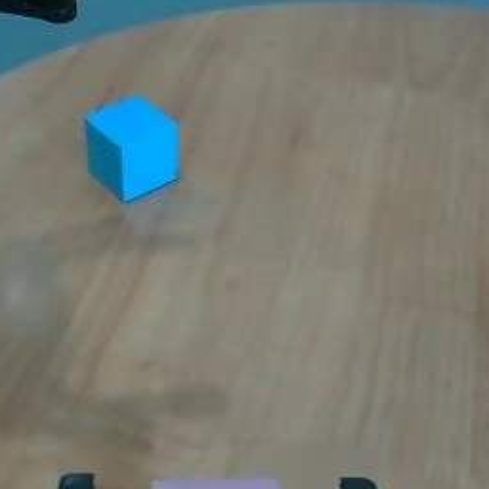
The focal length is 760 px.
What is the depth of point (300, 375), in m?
0.276
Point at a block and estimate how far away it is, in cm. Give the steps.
Pixel: (132, 134)
Opposite edges: (89, 164), (178, 131)
Apparent span = √((178 − 89)² + (164 − 131)²) = 95 px
Real span ≈ 4.4 cm
Depth = focal length × real span / apparent span = 760 × 4.4 / 95 = 35.2 cm
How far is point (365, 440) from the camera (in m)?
0.256
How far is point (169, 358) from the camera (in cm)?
28.0
